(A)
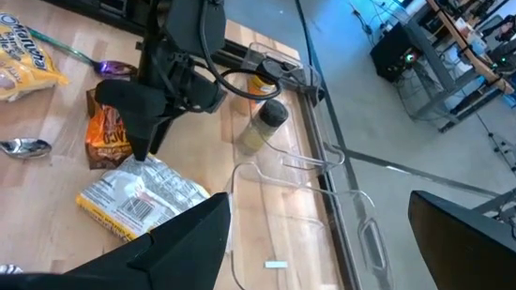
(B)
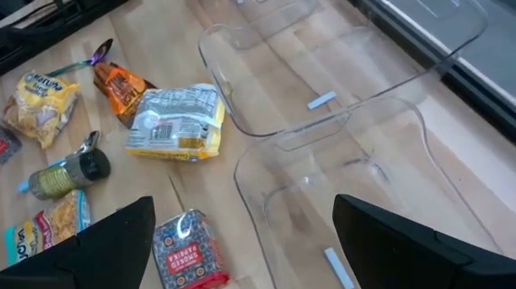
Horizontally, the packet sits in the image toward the left.
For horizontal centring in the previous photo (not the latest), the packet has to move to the right.
